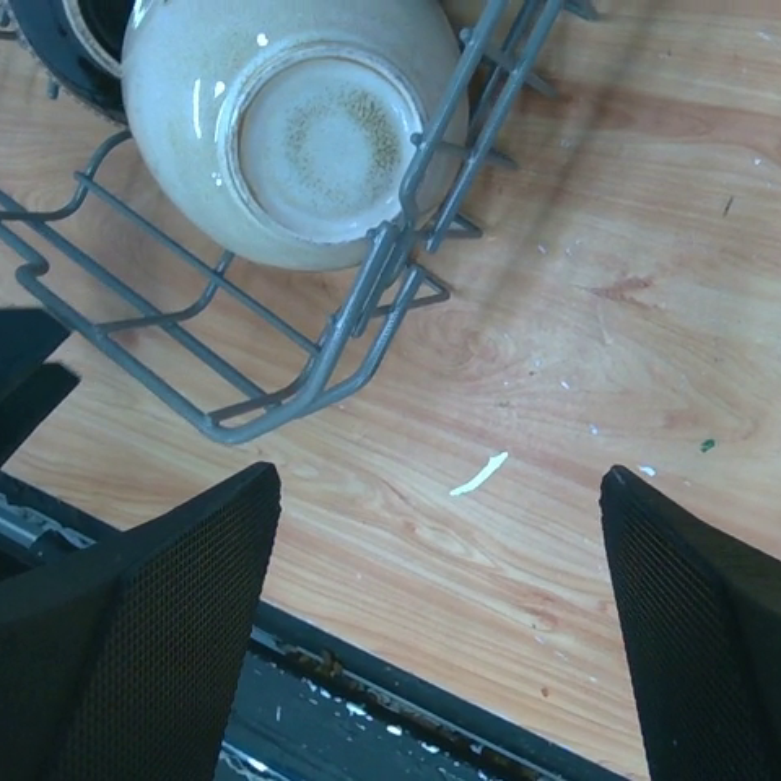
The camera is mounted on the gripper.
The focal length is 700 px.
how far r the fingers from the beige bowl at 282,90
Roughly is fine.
About 0.12 m straight-line.
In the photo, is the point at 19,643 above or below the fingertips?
The point at 19,643 appears below the fingertips in the photo.
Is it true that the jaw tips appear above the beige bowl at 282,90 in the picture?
No.
